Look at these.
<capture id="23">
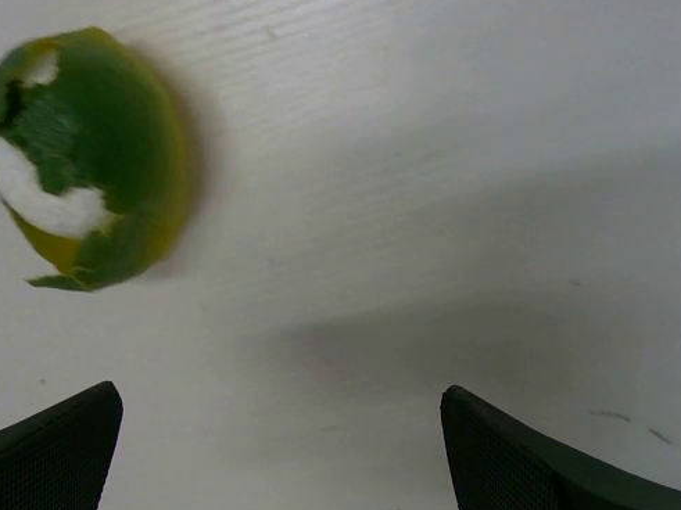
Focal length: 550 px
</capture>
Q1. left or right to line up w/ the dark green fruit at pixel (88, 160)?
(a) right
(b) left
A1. b

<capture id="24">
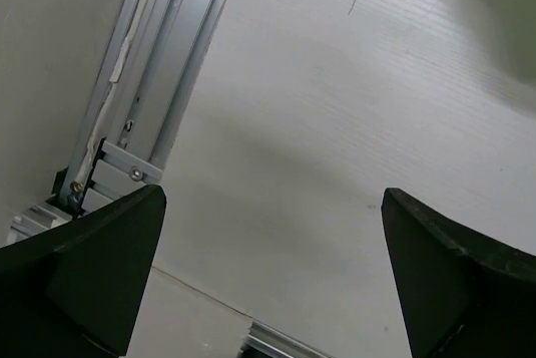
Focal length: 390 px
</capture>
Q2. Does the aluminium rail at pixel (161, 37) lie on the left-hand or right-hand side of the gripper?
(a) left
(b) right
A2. a

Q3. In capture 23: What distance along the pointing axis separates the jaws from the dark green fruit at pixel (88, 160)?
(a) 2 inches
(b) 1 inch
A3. a

